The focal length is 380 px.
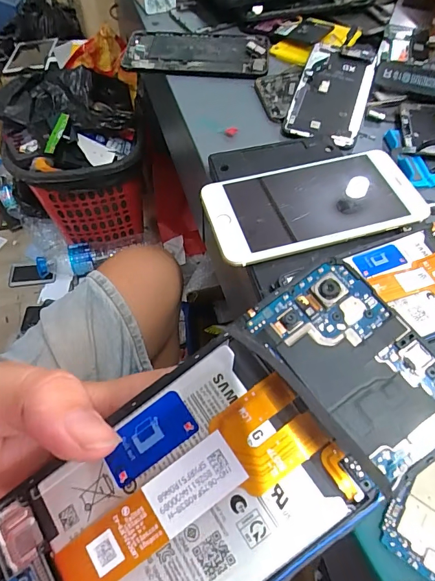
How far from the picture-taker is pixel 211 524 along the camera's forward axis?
0.402 feet

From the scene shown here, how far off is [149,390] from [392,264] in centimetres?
18.5

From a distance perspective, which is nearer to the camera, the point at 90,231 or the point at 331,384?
the point at 331,384

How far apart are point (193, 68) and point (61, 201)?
0.626m

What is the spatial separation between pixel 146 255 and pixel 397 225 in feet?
1.128

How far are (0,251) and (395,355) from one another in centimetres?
127.9

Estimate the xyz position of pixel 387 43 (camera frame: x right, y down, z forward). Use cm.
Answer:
(17.8, -25.7, 40.2)

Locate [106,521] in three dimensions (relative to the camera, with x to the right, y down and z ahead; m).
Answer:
(-0.036, 0.075, 0.125)

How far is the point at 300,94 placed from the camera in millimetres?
368

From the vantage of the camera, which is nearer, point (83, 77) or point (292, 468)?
point (292, 468)

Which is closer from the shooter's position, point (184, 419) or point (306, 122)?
point (184, 419)

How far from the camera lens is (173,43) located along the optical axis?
16.82 inches

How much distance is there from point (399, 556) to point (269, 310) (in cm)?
13.0

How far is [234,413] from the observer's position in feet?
0.431

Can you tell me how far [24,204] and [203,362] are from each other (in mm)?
1106

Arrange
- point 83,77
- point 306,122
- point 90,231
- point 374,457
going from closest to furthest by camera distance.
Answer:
point 374,457, point 306,122, point 83,77, point 90,231

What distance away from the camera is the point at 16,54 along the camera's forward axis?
1.456 m

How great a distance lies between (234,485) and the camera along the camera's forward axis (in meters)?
0.124

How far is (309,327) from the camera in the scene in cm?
13.8

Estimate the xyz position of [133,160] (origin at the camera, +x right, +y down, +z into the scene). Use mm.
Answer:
(-190, -294, 871)

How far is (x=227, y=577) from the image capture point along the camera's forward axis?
11.7 centimetres

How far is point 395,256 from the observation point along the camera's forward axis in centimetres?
25.3

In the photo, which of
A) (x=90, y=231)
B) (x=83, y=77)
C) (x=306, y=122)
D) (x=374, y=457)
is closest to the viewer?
(x=374, y=457)
